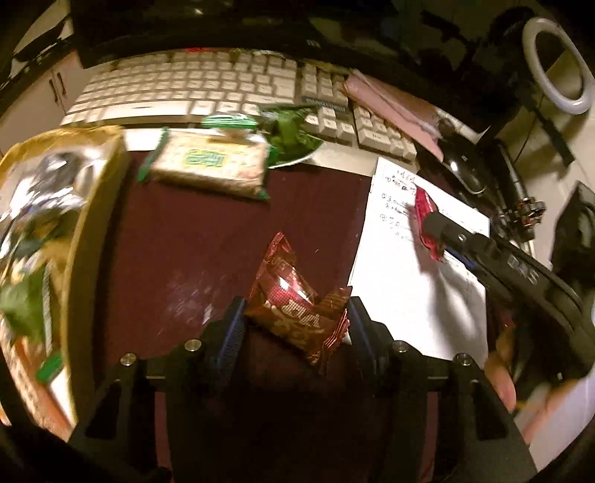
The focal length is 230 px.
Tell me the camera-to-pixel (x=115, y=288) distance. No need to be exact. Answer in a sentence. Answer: The distance between the lens and pixel (x=115, y=288) is 111 millimeters.
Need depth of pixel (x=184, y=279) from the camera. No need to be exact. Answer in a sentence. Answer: In this image, the depth of pixel (x=184, y=279) is roughly 127 millimeters.
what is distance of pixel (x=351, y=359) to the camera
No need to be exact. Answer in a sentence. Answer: The camera sees pixel (x=351, y=359) at a depth of 128 millimeters.
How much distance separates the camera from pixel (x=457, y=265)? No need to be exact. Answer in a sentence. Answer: The estimated depth of pixel (x=457, y=265) from the camera is 178 millimeters.
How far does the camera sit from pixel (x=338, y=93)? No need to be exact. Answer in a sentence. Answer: The distance from the camera to pixel (x=338, y=93) is 209 millimeters.
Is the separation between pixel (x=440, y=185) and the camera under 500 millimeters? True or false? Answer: True
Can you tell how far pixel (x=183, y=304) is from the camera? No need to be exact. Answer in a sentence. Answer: Pixel (x=183, y=304) sits 121 millimeters from the camera.
